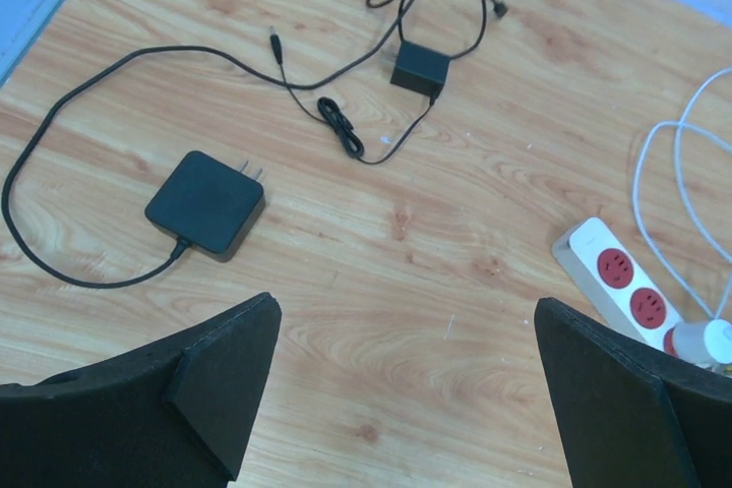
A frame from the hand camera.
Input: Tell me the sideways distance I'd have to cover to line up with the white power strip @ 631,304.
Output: right 7.5 in
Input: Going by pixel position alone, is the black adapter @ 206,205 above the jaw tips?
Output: yes
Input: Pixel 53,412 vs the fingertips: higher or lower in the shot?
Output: lower
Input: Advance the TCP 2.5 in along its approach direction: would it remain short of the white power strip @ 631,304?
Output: yes
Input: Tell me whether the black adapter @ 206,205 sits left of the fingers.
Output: yes
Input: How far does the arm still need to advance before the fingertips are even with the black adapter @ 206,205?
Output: approx. 5.5 in
